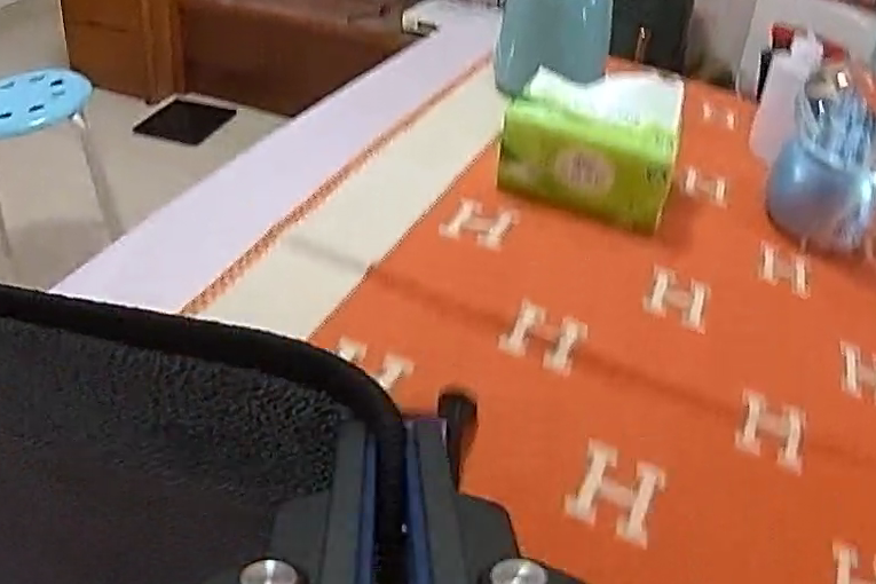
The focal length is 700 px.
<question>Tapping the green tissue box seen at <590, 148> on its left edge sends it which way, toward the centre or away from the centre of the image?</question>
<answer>away from the centre</answer>
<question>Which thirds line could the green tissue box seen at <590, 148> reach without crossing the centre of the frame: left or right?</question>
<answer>right</answer>
